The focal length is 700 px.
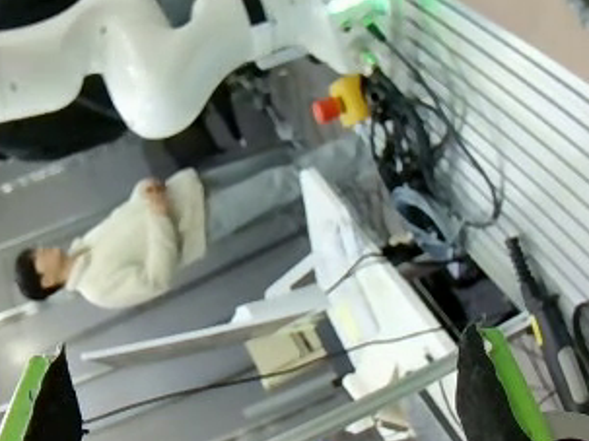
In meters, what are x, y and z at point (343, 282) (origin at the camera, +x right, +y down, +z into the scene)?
(0.086, 0.109, 1.239)

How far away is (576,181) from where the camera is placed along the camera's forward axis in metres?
0.714

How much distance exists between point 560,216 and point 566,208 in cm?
2.3

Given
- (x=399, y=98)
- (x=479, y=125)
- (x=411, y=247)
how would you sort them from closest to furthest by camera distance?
(x=479, y=125) < (x=399, y=98) < (x=411, y=247)

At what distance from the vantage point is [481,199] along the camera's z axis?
0.929 m

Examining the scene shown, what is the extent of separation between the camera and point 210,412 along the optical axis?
3385 millimetres

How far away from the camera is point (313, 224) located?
1.312m

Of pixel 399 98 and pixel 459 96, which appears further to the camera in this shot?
pixel 399 98

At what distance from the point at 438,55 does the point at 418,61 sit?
5.6 centimetres

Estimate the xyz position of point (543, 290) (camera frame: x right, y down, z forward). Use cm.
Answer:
(31.9, 9.2, 86.9)

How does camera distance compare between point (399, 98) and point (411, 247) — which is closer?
point (399, 98)

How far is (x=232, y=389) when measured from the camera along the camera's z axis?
3.482 m

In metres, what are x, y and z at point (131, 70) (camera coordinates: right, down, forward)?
(-0.200, -0.183, 0.841)

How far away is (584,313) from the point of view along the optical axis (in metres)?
0.623

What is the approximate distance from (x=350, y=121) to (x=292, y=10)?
0.849ft

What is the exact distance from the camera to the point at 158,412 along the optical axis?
3.385 m

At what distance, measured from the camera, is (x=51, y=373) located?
12.7 cm

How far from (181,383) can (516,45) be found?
305.2cm

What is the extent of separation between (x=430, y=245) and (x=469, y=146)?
0.238 metres

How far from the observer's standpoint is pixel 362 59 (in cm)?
98.7

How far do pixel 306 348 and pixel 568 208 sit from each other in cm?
197.7

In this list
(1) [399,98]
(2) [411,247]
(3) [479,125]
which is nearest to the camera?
(3) [479,125]
